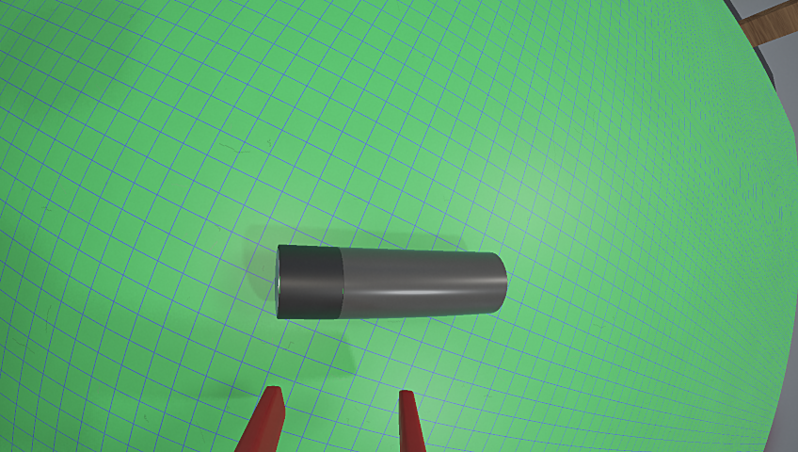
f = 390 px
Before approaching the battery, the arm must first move 1.3 cm right and 3.2 cm up.
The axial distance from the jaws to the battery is 1.3 cm.
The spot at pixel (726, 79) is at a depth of 26.9 cm.
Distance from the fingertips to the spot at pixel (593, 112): 17.2 cm.
